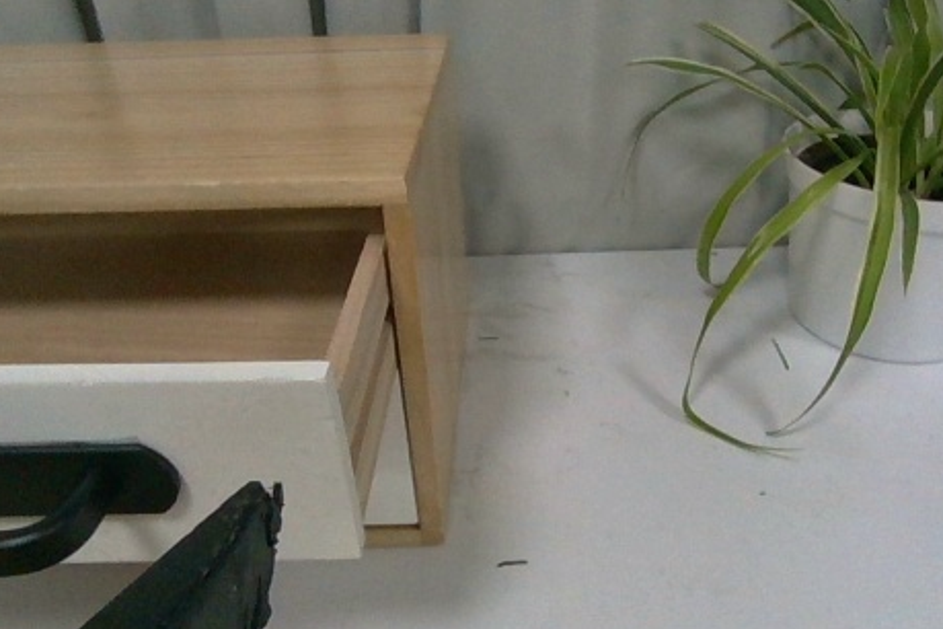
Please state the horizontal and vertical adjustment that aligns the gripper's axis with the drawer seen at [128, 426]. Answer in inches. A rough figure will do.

left: 5 and down: 3

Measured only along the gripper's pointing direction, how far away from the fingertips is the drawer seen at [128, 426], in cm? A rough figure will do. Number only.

11

